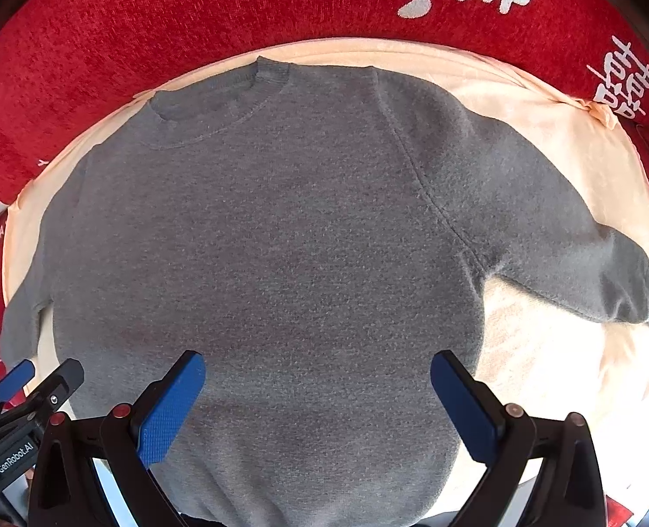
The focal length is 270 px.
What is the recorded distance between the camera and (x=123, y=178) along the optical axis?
0.210 metres

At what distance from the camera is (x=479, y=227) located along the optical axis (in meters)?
0.182

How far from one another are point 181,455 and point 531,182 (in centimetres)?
40.4

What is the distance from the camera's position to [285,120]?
0.673ft

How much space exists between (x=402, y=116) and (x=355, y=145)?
5.5 centimetres

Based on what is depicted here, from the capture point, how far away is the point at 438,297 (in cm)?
17.8

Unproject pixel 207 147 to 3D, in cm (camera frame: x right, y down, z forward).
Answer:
(-10.2, -10.3, 20.7)

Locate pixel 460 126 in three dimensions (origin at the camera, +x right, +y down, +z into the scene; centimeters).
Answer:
(12.0, -12.2, 19.3)

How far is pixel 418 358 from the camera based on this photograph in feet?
0.565

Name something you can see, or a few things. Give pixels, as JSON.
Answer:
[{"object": "peach cloth", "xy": [562, 371]}]

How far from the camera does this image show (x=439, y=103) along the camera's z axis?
199 mm

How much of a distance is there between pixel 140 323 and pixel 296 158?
0.193m

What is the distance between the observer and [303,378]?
0.578 ft

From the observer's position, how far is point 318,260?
7.39 inches

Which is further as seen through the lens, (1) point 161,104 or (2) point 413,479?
(1) point 161,104

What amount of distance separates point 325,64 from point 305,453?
1.179 ft
